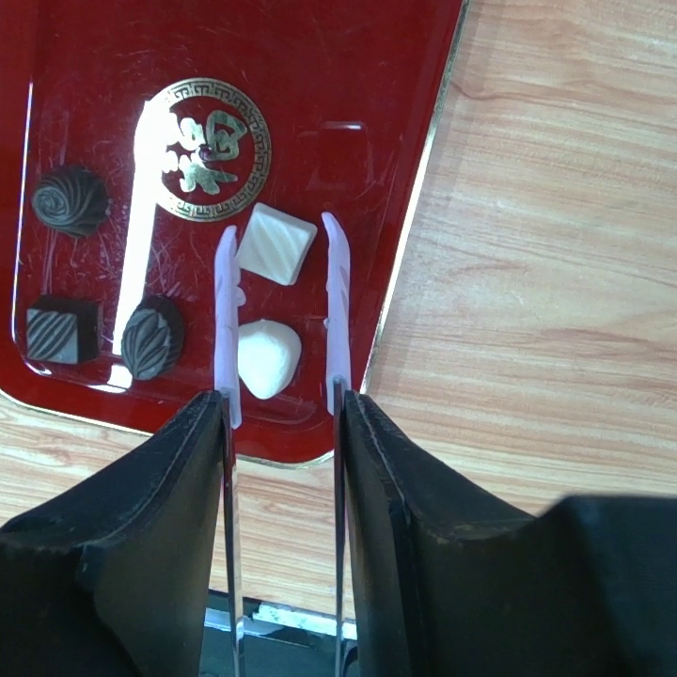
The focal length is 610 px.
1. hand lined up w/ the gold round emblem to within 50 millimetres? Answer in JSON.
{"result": true}
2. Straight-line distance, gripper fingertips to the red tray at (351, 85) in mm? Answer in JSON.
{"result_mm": 143}
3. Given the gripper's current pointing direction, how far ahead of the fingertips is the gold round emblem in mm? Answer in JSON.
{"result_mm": 131}
